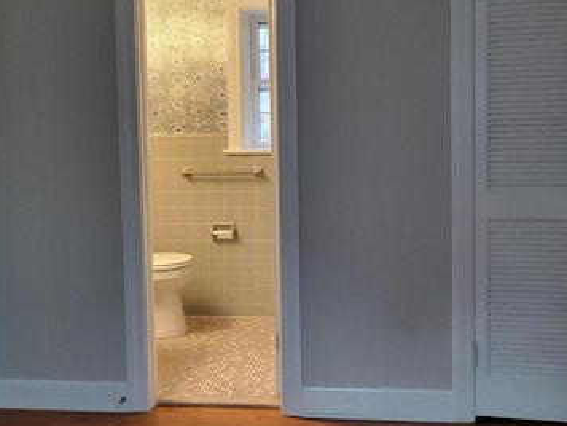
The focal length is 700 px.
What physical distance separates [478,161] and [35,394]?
2252 millimetres

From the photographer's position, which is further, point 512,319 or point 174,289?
point 174,289

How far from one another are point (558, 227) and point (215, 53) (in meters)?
2.52

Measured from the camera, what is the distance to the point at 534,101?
278 cm

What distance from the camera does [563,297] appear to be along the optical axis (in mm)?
2876

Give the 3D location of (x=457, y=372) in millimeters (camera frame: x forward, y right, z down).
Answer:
(2998, 743, 673)

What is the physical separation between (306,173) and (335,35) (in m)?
0.59

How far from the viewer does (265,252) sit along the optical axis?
461cm

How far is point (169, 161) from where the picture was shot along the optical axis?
15.1 feet

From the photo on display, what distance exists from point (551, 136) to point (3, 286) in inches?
98.5

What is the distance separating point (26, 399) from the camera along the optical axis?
3.30 metres

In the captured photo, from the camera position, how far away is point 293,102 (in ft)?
9.58

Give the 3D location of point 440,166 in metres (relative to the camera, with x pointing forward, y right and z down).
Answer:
(2.88, 0.66, -0.19)

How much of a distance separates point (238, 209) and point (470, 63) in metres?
2.17

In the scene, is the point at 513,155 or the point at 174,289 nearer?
the point at 513,155

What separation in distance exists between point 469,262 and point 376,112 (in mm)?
738

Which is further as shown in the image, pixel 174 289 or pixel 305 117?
pixel 174 289

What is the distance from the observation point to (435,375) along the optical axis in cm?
302

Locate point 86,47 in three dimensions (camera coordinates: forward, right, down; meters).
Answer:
(3.03, -0.86, -0.73)

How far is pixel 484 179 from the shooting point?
2861mm

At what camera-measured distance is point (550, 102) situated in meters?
2.76
